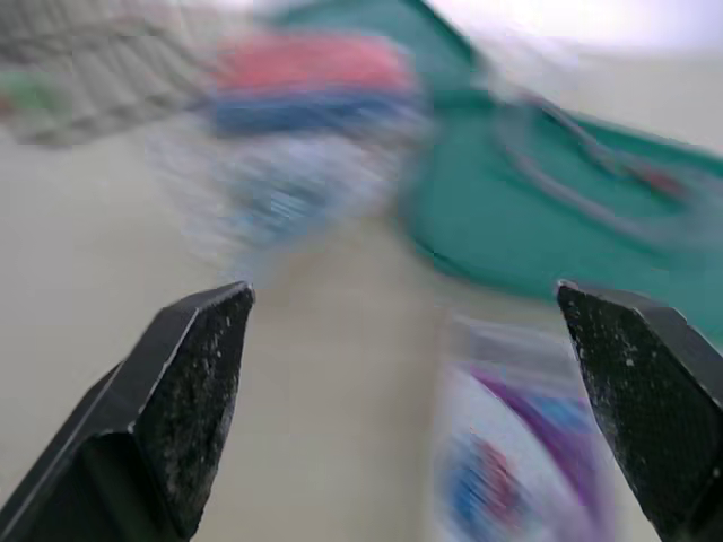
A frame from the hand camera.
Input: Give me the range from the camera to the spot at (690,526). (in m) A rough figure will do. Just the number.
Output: 0.06
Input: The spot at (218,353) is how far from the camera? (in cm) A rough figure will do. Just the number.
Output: 8
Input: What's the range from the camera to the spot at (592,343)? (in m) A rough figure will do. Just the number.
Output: 0.09
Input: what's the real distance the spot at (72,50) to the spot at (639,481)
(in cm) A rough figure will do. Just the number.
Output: 63
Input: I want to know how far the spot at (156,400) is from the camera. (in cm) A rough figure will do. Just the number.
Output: 6
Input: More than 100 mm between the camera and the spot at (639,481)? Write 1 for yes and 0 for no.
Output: 0
